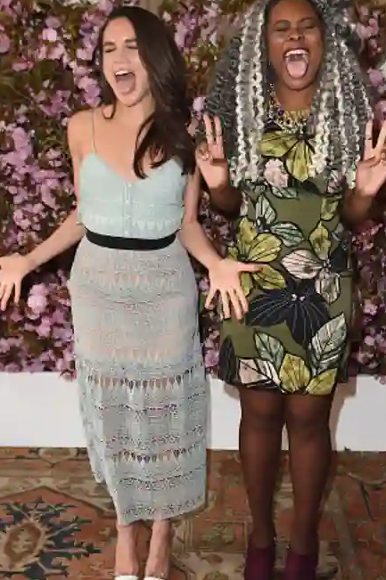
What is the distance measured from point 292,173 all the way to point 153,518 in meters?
1.02

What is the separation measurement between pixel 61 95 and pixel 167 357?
1084 millimetres

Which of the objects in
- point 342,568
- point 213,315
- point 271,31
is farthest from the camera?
point 213,315

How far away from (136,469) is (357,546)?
0.77 meters

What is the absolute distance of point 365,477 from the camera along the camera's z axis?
9.24ft

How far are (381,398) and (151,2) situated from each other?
1630 millimetres

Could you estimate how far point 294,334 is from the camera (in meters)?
1.95

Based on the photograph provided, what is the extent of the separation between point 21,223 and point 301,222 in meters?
1.18

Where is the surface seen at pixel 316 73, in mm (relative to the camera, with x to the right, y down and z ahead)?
(294, -514, 1877)

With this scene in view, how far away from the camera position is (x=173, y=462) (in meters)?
2.13

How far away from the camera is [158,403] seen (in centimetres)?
206

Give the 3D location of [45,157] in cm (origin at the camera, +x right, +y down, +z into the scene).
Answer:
(-50, -45, 267)

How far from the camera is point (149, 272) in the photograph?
1.97 meters

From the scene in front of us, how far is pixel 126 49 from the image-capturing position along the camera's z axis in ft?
6.12

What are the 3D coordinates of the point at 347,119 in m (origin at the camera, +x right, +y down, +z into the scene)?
(0.36, -0.40, 1.87)

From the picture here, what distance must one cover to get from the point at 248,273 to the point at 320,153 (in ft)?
1.11

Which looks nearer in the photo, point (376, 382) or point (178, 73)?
point (178, 73)

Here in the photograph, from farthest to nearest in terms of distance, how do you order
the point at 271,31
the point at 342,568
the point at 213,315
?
the point at 213,315, the point at 342,568, the point at 271,31

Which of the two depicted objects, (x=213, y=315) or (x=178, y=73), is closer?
(x=178, y=73)

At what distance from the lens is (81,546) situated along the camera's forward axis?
2431mm

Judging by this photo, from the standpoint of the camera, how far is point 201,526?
253 cm

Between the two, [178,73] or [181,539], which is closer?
[178,73]

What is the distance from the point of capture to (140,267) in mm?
1966
